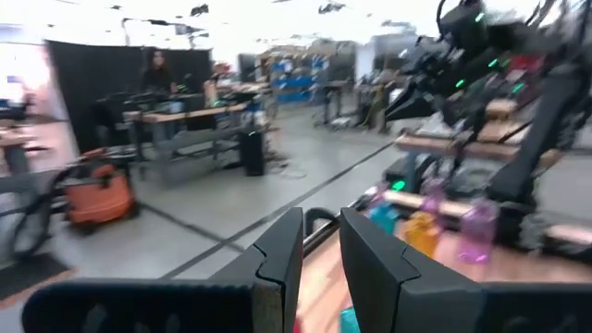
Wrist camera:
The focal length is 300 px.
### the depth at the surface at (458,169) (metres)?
2.71

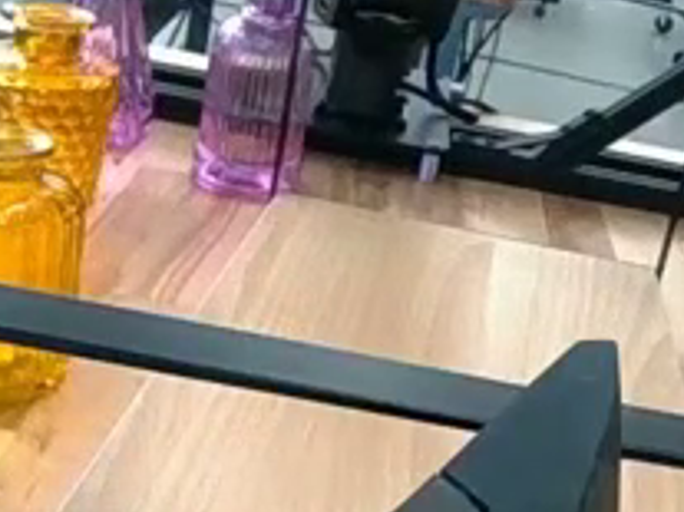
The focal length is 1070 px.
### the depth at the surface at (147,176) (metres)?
0.68

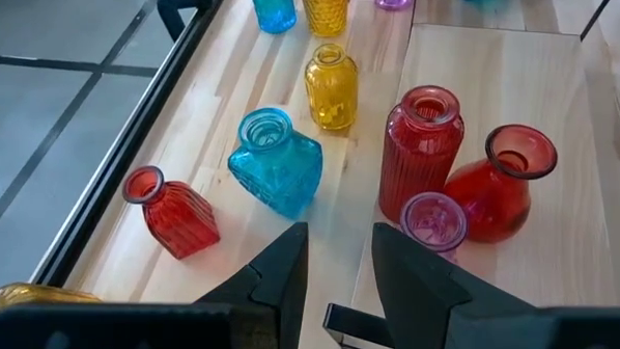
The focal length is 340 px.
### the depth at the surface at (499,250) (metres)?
0.28

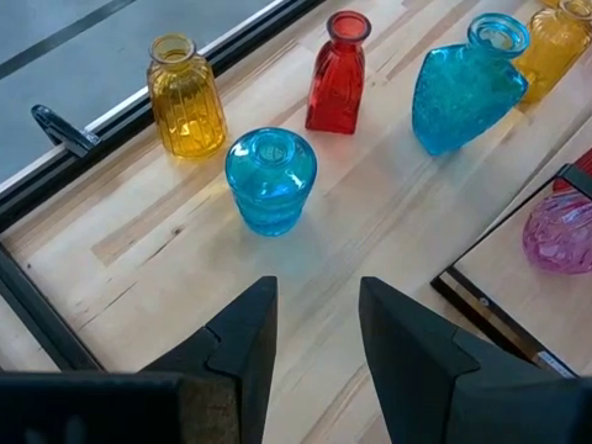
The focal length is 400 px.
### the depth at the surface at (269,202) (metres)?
0.29

